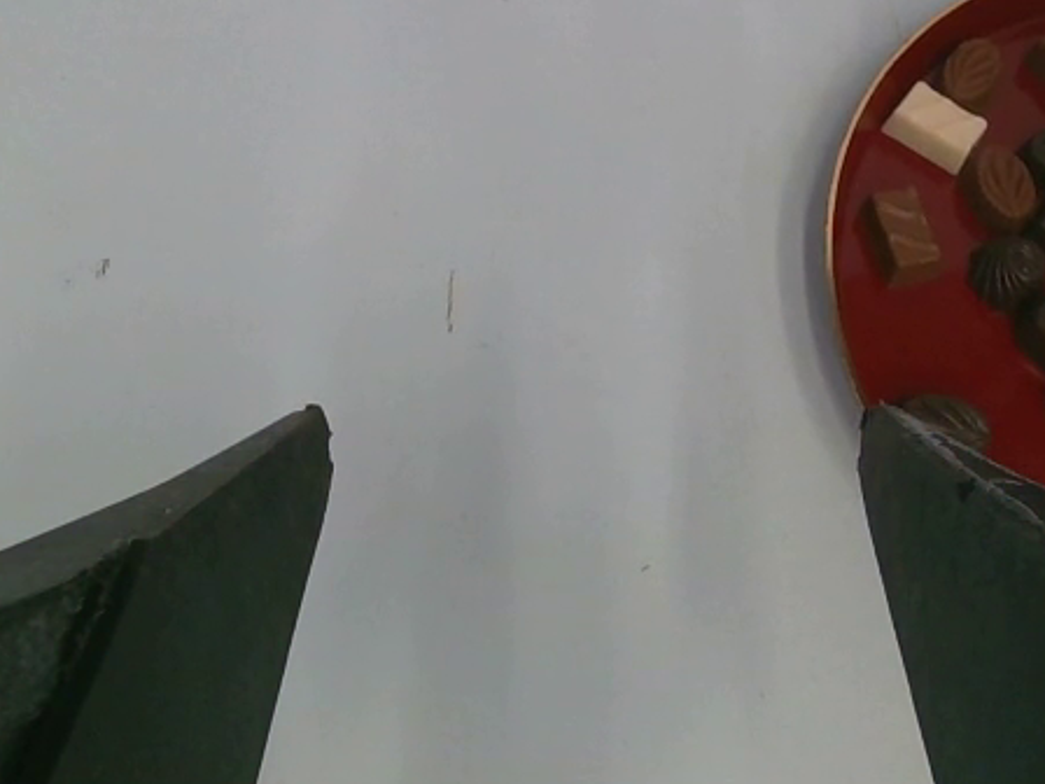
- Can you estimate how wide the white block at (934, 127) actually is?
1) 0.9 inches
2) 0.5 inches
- 1
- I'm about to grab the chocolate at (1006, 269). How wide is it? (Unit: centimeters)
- 2.7 centimeters
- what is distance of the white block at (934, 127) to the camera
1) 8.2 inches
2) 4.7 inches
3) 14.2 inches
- 3
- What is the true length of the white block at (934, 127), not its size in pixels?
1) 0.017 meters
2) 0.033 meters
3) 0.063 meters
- 2
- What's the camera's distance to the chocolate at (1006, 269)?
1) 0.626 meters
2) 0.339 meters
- 2
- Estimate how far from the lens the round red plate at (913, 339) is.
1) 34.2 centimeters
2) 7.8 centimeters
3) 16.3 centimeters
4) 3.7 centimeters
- 1
